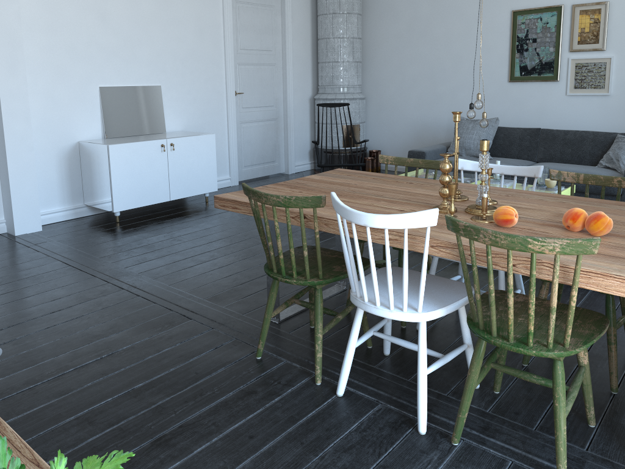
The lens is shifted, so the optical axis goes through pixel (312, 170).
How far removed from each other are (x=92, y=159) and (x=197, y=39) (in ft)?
6.19

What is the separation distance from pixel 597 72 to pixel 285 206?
488cm

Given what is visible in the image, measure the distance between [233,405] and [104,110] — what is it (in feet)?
12.7

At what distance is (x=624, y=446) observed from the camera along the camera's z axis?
1.87 meters

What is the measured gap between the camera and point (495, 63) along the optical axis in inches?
253

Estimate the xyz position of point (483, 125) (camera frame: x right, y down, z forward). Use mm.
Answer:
(1411, -370, 4430)

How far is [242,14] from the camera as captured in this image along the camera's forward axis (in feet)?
21.6

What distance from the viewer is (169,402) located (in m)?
2.17

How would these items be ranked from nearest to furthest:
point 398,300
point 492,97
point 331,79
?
point 398,300, point 492,97, point 331,79

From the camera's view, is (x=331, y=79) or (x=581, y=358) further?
(x=331, y=79)

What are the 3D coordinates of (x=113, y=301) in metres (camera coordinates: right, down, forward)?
(-1.18, 0.78, 3.17)

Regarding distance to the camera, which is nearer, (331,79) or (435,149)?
(435,149)

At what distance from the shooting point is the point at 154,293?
327 cm

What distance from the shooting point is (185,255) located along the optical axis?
4.00m

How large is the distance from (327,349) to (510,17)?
5026 mm

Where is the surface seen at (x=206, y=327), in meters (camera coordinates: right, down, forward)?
(-0.56, 0.82, 2.82)

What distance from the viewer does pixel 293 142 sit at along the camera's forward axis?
7.39 metres

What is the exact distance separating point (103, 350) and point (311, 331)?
3.33 feet

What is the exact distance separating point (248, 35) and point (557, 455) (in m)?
5.84

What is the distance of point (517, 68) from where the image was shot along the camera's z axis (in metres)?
6.25

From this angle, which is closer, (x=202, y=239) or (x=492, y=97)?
(x=202, y=239)

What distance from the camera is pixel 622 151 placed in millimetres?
5033

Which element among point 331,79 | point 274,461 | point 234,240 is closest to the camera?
point 274,461
